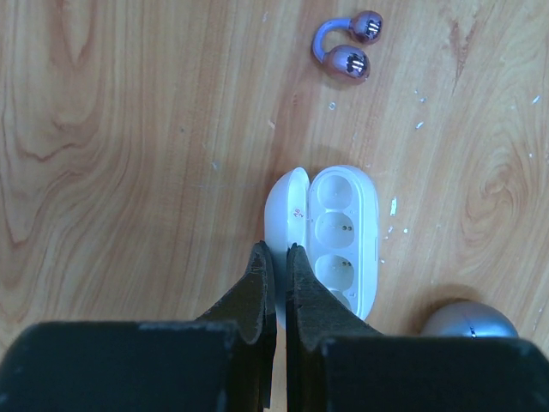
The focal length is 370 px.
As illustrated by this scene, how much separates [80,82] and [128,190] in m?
0.05

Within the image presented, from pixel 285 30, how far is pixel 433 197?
99 millimetres

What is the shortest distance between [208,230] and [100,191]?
1.94 inches

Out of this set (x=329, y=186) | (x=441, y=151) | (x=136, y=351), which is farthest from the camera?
(x=441, y=151)

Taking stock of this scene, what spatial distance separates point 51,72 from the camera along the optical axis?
15.1cm

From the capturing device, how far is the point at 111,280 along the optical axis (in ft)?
0.57

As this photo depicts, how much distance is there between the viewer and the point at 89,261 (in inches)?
6.69

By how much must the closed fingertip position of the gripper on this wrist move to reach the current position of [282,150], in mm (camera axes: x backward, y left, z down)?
(-14, -1, -43)

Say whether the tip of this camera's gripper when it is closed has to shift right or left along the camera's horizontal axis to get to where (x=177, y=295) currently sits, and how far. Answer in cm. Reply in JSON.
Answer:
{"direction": "left", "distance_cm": 4.9}

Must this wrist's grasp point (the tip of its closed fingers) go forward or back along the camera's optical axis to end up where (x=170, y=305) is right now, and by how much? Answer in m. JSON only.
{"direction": "forward", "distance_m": 0.028}

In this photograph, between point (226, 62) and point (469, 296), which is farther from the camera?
point (469, 296)

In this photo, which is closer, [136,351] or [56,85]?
[136,351]

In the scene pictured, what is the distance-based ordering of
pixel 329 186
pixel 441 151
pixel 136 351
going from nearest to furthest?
1. pixel 136 351
2. pixel 329 186
3. pixel 441 151

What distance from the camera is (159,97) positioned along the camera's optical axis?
15.5 cm

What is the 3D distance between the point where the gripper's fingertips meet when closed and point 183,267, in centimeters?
5.2

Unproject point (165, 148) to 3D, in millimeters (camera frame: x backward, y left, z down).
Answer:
(-160, 46, -25)

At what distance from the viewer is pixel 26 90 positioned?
0.15m

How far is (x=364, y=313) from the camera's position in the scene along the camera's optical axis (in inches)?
5.71

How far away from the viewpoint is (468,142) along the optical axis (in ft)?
0.54

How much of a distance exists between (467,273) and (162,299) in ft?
0.49

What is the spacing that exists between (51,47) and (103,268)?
3.72 inches

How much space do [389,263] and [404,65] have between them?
0.296ft

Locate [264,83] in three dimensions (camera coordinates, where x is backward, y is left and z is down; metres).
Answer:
(-0.156, 0.004, -0.051)

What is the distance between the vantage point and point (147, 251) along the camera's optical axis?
6.70 inches

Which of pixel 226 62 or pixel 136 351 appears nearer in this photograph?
pixel 136 351

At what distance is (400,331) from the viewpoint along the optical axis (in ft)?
0.61

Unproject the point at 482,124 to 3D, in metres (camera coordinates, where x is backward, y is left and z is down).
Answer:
(-0.164, -0.094, -0.037)
